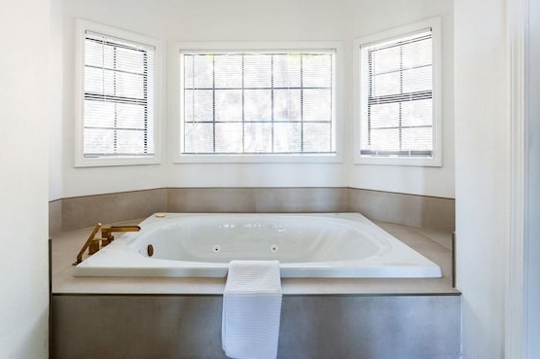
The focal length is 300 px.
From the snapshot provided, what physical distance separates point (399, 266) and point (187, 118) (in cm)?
217

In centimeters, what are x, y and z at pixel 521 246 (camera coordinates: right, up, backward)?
(82, -22, -100)

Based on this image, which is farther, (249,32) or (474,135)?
(249,32)

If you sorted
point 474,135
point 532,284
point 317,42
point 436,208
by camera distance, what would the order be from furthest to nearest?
point 317,42 → point 436,208 → point 474,135 → point 532,284

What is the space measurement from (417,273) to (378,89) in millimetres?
1726

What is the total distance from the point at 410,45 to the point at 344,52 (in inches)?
21.8

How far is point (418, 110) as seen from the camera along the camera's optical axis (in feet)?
7.85

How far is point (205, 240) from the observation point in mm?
2402

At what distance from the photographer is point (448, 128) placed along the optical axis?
2245 millimetres

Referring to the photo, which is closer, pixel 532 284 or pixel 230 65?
pixel 532 284

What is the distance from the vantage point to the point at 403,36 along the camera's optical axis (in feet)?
7.92

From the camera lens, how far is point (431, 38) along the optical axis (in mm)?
2285

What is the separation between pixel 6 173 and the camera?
98 cm

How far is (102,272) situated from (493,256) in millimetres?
1657

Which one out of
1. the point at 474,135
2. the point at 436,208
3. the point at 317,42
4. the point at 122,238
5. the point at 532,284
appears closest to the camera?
the point at 532,284

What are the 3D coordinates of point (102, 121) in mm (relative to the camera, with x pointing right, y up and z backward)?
(-1386, 483, -2398)

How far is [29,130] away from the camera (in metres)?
1.08

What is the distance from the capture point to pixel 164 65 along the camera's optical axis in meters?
2.68

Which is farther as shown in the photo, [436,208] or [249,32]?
[249,32]

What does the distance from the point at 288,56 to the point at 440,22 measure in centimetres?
122

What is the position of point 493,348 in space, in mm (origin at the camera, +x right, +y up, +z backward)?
(810, -614, -1109)

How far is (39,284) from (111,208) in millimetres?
1324

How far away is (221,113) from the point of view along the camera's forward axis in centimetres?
279
